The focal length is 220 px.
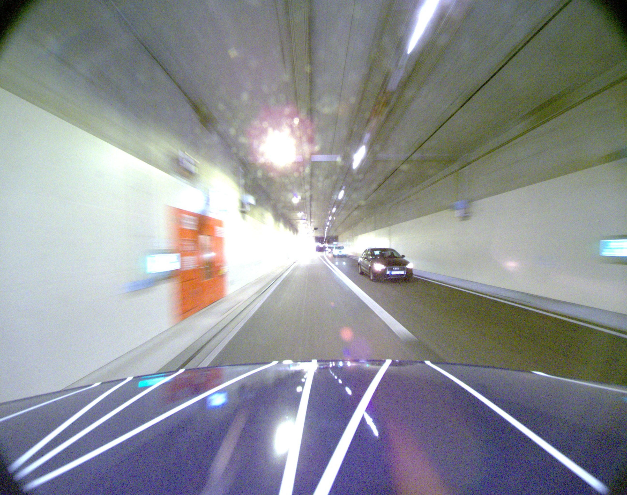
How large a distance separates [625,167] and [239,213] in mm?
9733

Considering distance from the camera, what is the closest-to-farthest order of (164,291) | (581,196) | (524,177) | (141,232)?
(141,232), (164,291), (581,196), (524,177)

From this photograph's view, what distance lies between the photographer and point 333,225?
3623 cm

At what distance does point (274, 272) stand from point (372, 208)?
10853mm

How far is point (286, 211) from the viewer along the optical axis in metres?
20.3

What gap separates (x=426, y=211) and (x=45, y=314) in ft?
43.0

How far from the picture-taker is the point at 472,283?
26.9 ft

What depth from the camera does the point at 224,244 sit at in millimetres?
7059

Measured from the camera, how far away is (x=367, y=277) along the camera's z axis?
1022 cm

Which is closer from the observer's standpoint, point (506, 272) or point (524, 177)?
point (524, 177)

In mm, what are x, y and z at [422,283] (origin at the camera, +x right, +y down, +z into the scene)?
(4290, 1342, 8753)

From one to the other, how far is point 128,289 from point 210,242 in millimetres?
2855

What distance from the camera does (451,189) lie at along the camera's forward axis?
31.0 ft

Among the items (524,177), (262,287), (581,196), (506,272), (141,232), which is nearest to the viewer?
(141,232)

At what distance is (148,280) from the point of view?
3780 millimetres

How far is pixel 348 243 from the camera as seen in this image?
142ft

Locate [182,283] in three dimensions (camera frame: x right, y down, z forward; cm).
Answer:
(-287, 73, 478)

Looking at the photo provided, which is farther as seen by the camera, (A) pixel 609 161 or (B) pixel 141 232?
(A) pixel 609 161

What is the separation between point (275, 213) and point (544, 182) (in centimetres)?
1517

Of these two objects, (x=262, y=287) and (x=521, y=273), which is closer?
(x=521, y=273)

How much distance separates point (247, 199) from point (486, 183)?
29.9 ft

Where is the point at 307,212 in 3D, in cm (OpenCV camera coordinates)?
(-69, -348, 2069)

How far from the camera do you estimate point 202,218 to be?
5709mm
